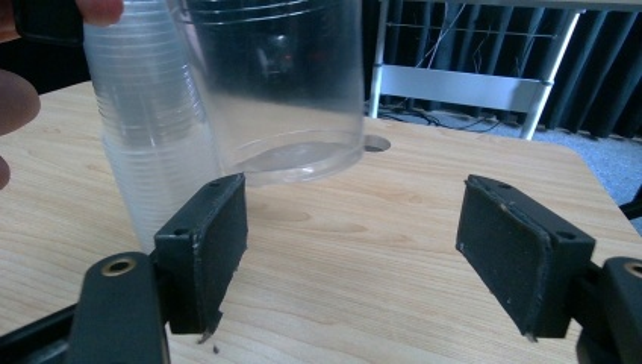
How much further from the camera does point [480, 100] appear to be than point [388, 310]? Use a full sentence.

Compared with point [388, 310], point [480, 100] is farther from the lens by 138 centimeters.

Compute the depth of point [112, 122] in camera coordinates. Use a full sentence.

Looking through the camera, point [112, 122] is about 19 centimeters away.

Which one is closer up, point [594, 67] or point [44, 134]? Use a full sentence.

In the depth comparison of point [594, 67] and point [44, 134], the closer one is point [44, 134].

